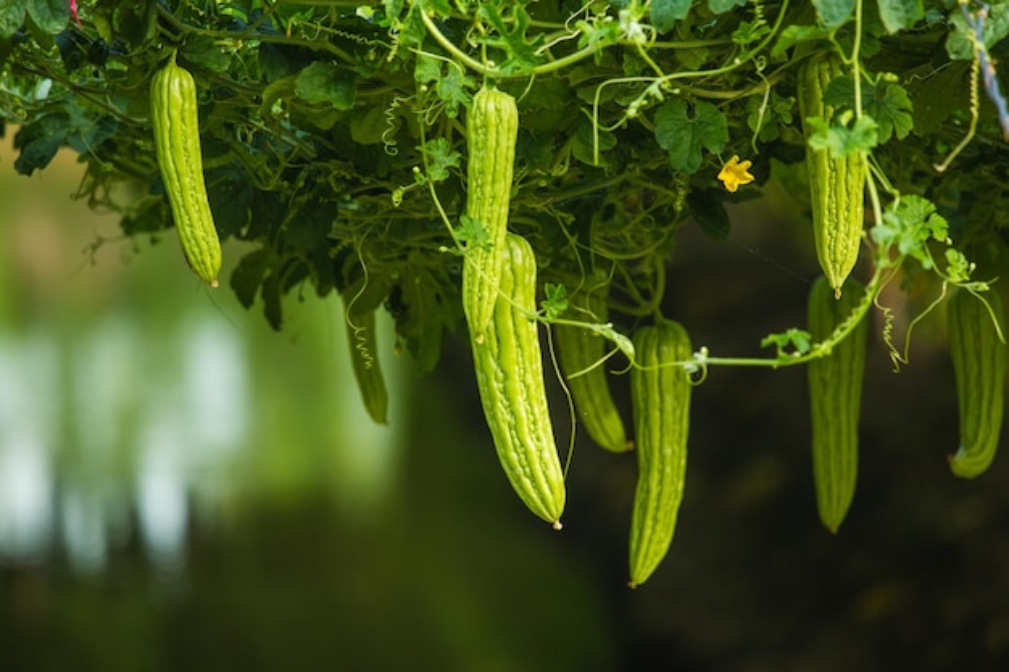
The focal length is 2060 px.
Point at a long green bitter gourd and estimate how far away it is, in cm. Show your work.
Position in the image: (521, 389)
Opposite edges: (508, 234), (537, 514)
Apparent size = √((537 - 508)² + (514 - 234)²) = 281 px
Actual size ≈ 24.7 cm
Distance = focal length × actual size / apparent size = 2060 × 24.7 / 281 = 181.1 cm
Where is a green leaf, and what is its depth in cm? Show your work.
Position in the image: (876, 105)
Opposite edges: (829, 84), (913, 123)
Apparent size = √((913 - 829)² + (123 - 84)²) = 93 px
Actual size ≈ 7.8 cm
Distance = focal length × actual size / apparent size = 2060 × 7.8 / 93 = 172.8 cm
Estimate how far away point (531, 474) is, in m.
1.767
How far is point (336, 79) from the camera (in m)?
1.872
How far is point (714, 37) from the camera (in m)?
1.861
